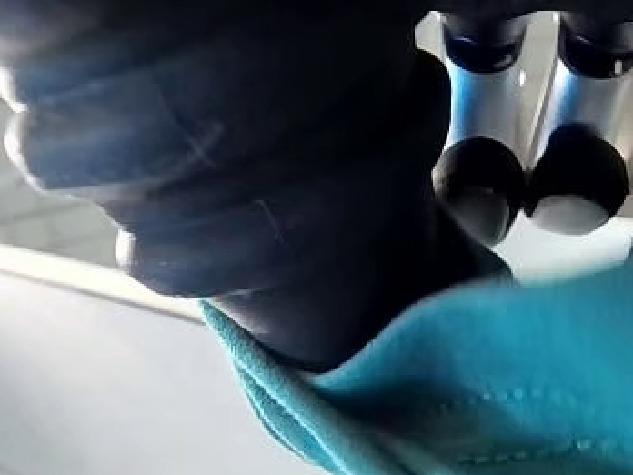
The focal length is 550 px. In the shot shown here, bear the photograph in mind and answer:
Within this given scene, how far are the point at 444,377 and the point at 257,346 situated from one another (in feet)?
0.084

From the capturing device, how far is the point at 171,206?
62mm

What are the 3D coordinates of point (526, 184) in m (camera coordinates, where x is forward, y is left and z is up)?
(0.126, -0.050, 0.013)

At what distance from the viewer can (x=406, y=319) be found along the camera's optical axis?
62mm

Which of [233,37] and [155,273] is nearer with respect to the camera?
[233,37]

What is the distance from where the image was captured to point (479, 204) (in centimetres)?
12.0

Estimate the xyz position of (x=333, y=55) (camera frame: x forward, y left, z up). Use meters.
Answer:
(0.056, -0.002, 0.018)

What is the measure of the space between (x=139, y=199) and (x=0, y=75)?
0.60 inches

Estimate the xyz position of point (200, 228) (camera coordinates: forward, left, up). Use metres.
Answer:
(0.064, 0.012, 0.001)

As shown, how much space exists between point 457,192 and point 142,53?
0.284 feet

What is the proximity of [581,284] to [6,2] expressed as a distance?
0.050 m

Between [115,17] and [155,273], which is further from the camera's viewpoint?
[155,273]

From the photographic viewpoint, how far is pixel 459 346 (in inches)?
2.28

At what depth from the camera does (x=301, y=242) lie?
6.6cm

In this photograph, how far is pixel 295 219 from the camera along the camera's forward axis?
6.5cm

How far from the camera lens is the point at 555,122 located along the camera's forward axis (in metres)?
0.131

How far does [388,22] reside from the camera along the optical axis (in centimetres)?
5.7

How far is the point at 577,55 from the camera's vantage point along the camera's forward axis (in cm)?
11.6

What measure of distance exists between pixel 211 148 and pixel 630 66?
10.3 cm

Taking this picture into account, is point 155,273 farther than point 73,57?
Yes
